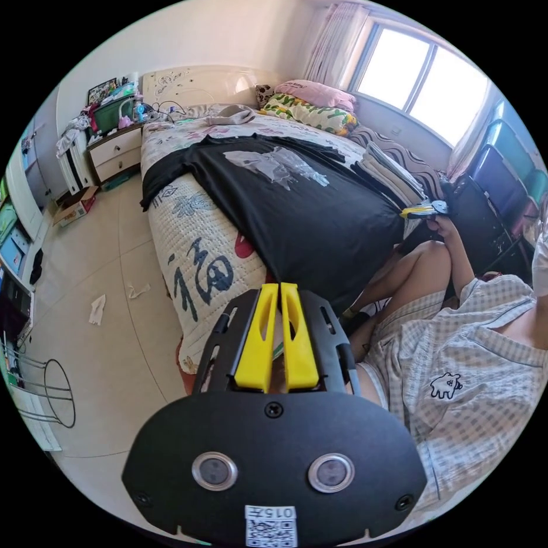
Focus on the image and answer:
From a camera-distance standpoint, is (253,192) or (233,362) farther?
(253,192)

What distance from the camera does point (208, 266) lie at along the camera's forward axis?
0.191 metres

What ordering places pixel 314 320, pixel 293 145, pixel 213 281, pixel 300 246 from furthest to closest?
pixel 293 145, pixel 300 246, pixel 213 281, pixel 314 320

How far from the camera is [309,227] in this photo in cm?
26.7

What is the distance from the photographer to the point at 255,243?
0.665ft

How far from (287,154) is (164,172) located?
14.45 inches

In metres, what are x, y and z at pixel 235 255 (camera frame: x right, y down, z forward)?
(-0.046, -0.023, 0.195)

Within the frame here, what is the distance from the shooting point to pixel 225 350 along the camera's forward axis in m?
0.070

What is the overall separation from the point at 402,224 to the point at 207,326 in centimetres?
60.8

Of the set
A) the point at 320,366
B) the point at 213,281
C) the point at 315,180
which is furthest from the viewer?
the point at 315,180

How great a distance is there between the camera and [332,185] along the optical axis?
39.1cm

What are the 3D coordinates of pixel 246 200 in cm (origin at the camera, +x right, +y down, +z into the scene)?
(-4.5, -12.0, 25.2)

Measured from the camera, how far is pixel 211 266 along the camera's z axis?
19.0cm

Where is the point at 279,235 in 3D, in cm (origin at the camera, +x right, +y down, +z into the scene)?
(0.8, -5.6, 23.5)

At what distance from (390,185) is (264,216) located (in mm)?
551

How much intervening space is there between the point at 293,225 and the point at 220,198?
0.130m

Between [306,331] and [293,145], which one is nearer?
[306,331]

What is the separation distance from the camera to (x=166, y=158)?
14.16 inches

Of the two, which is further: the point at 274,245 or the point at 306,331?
the point at 274,245

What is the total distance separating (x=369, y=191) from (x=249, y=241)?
0.464 metres

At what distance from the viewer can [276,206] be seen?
280mm

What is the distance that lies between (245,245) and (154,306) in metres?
0.622

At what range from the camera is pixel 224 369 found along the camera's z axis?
0.062 metres
